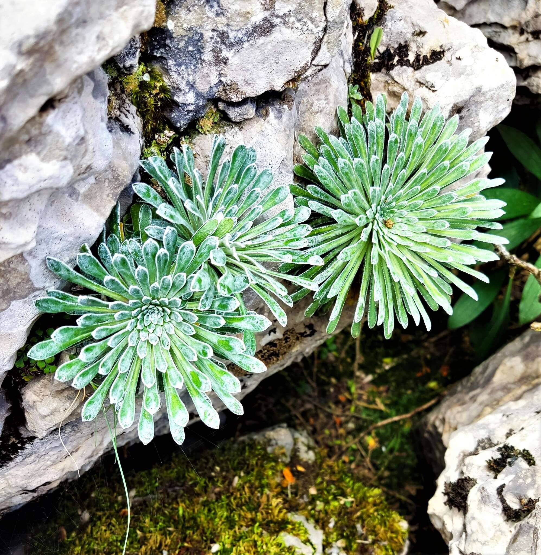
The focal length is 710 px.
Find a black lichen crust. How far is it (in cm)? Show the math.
Pixel: (509, 458)
Opposite edges: (486, 464), (530, 453)
Size in pixels = sqrt((530 - 486)^2 + (464 - 453)^2) = 45 px
Real size: about 2.5 cm
Distance from the camera = focal length * real size / size in pixels = 710 * 2.5 / 45 = 39.4 cm
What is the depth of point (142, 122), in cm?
33.5
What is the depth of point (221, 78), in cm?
32.9
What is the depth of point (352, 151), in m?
0.36
